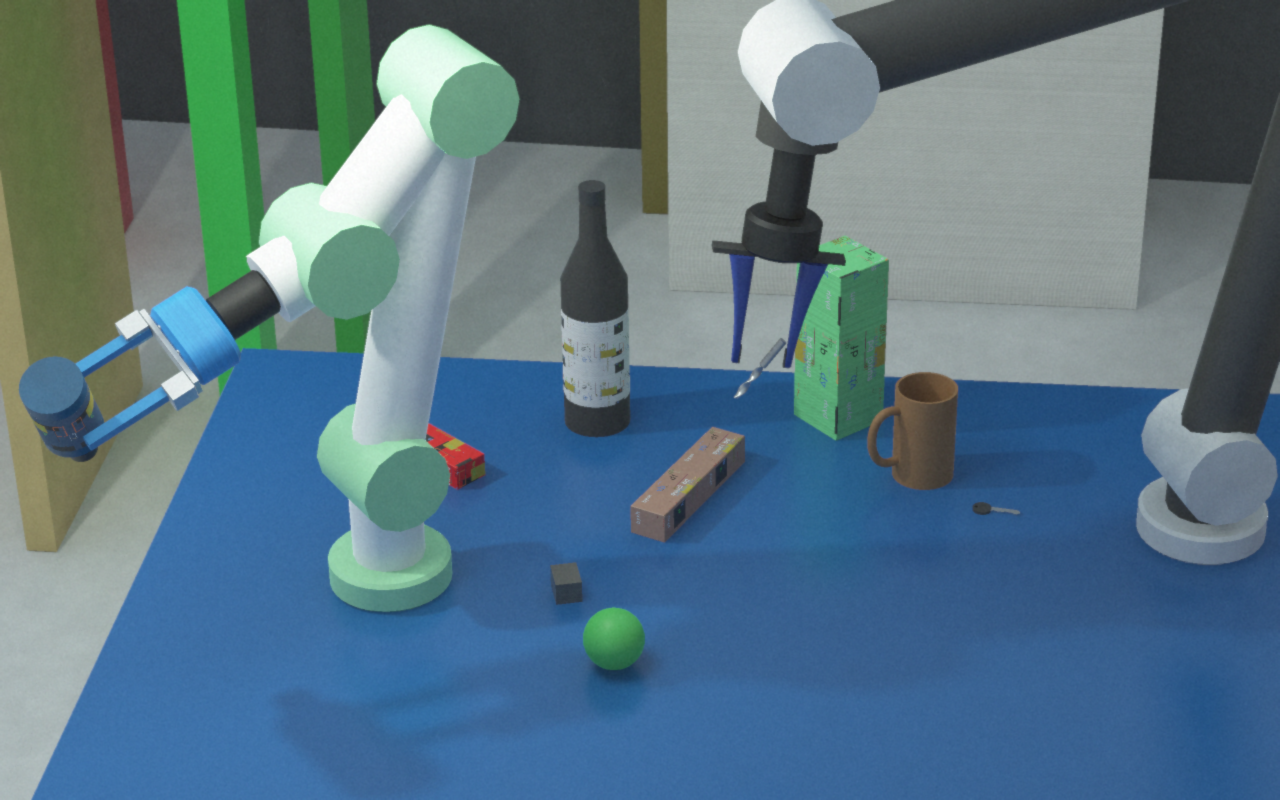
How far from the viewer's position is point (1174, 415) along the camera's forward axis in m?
2.870

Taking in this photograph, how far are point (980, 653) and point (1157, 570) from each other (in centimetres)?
24.8

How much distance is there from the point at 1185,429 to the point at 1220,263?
2.363 m

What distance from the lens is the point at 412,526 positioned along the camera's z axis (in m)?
2.784

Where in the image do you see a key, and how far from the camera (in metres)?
(987, 509), 2.964 metres

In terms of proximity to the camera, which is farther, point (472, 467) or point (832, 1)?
point (832, 1)

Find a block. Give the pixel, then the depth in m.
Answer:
[566, 583], 2.815 m

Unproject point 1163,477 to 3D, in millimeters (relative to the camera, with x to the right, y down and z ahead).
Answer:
(569, 84, 2956)

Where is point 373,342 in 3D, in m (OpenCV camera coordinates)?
(-0.267, -0.058, 2.720)

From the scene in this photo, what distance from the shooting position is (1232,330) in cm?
277.5

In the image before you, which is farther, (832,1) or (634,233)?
(634,233)

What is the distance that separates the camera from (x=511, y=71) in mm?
5543

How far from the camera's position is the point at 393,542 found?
2.803 meters

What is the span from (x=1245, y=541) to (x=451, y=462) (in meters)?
0.863

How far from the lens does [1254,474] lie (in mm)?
2833

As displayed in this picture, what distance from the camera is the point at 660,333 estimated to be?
194.13 inches

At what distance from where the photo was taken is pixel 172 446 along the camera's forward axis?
4619mm

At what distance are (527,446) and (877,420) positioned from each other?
40.9cm

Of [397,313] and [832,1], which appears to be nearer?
[397,313]
